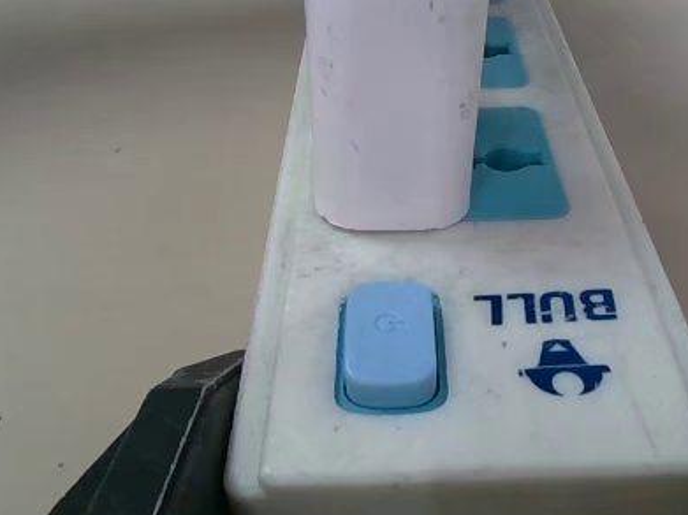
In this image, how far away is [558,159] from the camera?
109 millimetres

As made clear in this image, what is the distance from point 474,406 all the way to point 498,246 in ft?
0.088

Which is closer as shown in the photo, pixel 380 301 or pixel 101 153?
pixel 380 301

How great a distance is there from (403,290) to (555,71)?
0.235 ft

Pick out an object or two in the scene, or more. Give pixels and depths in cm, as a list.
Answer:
- blue switch [387,348]: 7.7 cm
- power strip [470,327]: 8.3 cm

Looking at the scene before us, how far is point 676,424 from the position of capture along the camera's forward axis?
7.0 cm

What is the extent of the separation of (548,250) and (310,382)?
37mm

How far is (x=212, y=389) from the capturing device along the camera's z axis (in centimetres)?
8.0

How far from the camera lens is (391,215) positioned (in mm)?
95

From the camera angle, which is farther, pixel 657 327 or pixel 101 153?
pixel 101 153

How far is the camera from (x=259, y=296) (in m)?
0.092

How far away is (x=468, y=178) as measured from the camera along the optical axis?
0.096 metres

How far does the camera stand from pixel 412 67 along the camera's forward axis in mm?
83

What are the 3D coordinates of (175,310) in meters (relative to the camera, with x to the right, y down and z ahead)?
(-0.033, 0.011, 0.141)

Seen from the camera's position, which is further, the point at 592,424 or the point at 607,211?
the point at 607,211

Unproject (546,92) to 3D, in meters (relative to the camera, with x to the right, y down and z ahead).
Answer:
(0.037, -0.030, 0.127)

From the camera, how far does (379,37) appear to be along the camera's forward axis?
0.080 m

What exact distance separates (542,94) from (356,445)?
0.268 feet
